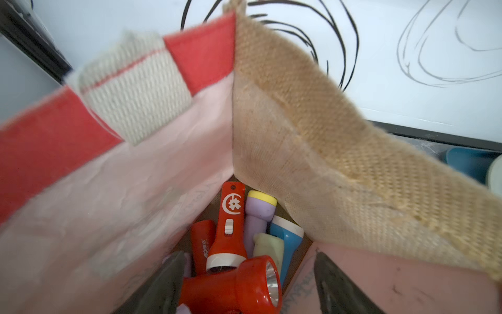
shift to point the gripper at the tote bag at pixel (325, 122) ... right by 3.5 cm and up by 6.6 cm
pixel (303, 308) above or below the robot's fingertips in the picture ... below
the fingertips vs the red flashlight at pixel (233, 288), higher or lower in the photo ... higher
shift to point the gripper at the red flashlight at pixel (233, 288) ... left by 1.5 cm and down by 8.9 cm
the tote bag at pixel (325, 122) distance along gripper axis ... 1.6 cm
